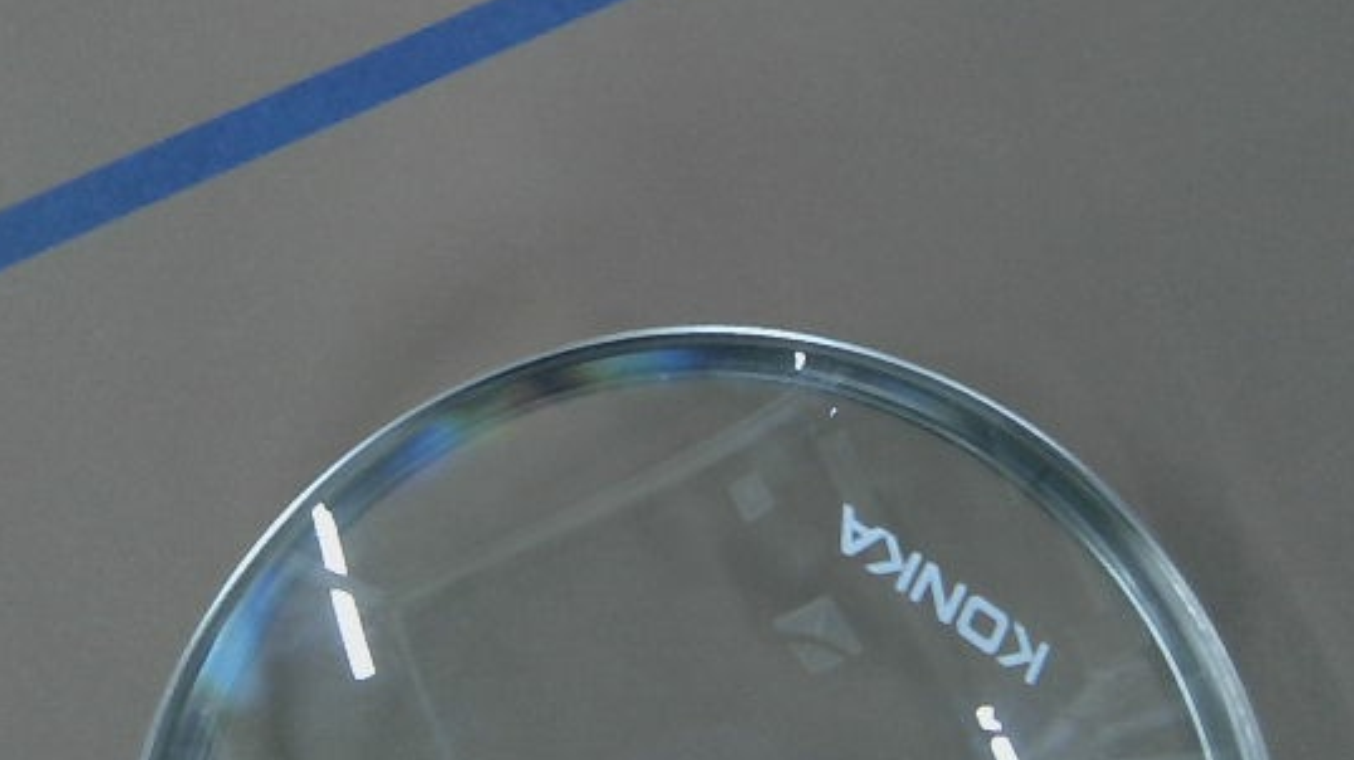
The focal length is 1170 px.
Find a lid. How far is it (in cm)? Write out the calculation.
Location: (668, 597)
Edge pixels: (222, 595), (1191, 595)
Size in pixels = 1191 − 222 = 969 px
Physical size ≈ 16.5 cm
Depth = focal length × physical size / size in pixels = 1170 × 16.5 / 969 = 19.9 cm
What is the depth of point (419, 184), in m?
0.22
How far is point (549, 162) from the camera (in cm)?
22.2
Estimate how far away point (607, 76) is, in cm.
22.4
